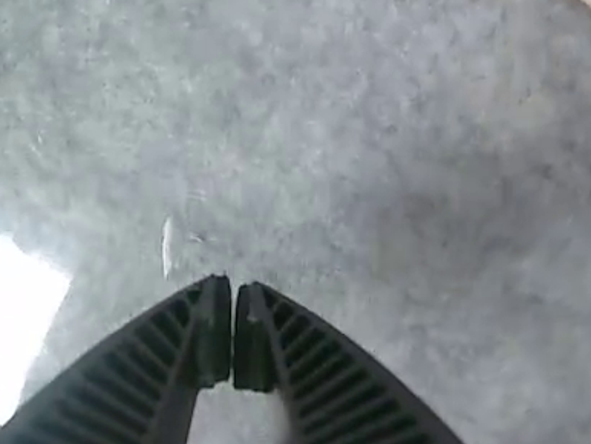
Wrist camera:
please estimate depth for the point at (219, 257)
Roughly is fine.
18 cm.

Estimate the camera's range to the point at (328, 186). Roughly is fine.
That's 18 cm.

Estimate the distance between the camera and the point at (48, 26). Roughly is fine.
17 cm, roughly.

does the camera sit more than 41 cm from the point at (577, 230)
Nope.

